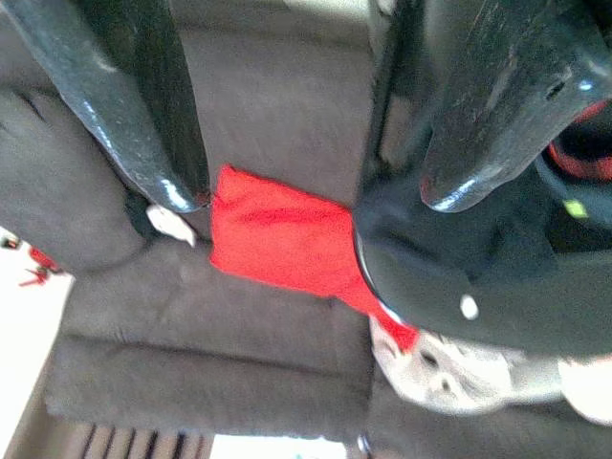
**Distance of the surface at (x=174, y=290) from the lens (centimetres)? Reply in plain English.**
The estimated depth of the surface at (x=174, y=290) from the camera is 98.3 centimetres.

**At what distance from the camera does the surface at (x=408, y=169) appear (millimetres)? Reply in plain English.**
The surface at (x=408, y=169) sits 272 millimetres from the camera.

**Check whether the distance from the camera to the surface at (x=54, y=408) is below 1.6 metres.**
Yes

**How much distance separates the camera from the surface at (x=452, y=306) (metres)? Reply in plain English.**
From the lens, the surface at (x=452, y=306) is about 0.452 metres away.

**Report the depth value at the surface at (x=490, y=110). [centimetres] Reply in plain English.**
The surface at (x=490, y=110) is at a depth of 6.9 centimetres.

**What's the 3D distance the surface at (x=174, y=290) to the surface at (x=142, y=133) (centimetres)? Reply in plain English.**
Measured point to point, the surface at (x=174, y=290) and the surface at (x=142, y=133) are 98.5 centimetres apart.

